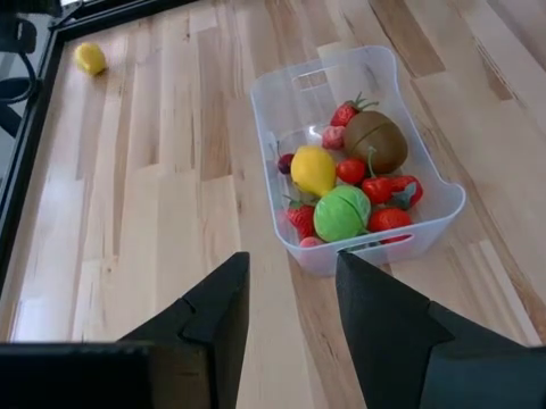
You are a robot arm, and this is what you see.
**Question:** Find the depth of the yellow toy lemon seen at (90, 57). Reply in plain English.
**Answer:** About 54 cm from the camera.

**Question:** Identify the one closer to the camera: the surface at (306, 213) or the surface at (373, 362). Reply in plain English.
**Answer:** It looks like the surface at (373, 362) is nearer.

**Question:** Work out how far the surface at (400, 391) is from the yellow toy lemon seen at (90, 57). Reply in plain English.
**Answer:** Looks like 62 cm.

**Question:** Between the surface at (398, 263) and the surface at (373, 362), how far is it? Reply in plain English.
**Answer:** Around 26 cm.

**Question:** The surface at (410, 55) is it farther from camera than the surface at (334, 134)?
**Answer:** yes

